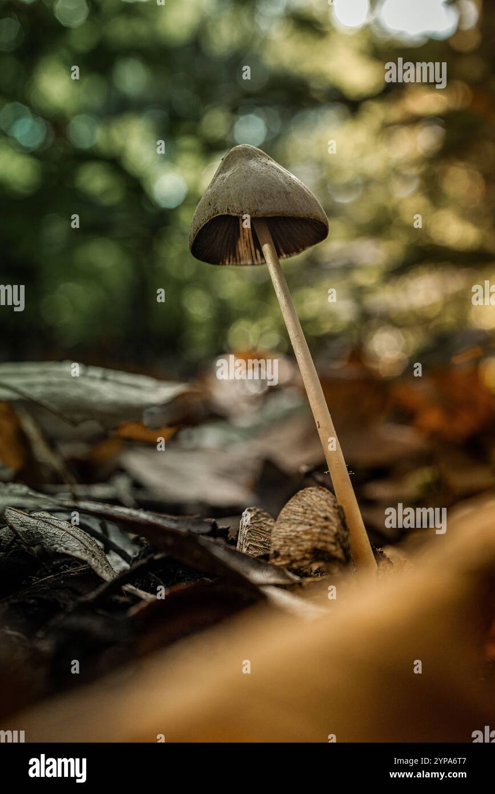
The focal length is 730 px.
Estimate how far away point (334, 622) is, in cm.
10.8
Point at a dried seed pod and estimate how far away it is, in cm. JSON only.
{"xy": [311, 534], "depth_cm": 13.1}
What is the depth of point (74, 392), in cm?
21.4
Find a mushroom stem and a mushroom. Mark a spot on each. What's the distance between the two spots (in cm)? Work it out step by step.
Mushroom stem: at (319, 405), depth: about 14.4 cm
Mushroom: at (265, 245), depth: about 15.5 cm
Offset across the image: about 3.6 cm
Depth offset = 15.5 - 14.4 = 1.1 cm
Total distance = sqrt(offset across the image^2 + depth offset^2) = sqrt(3.6^2 + 1.1^2) = 3.8 cm
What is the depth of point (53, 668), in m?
0.103
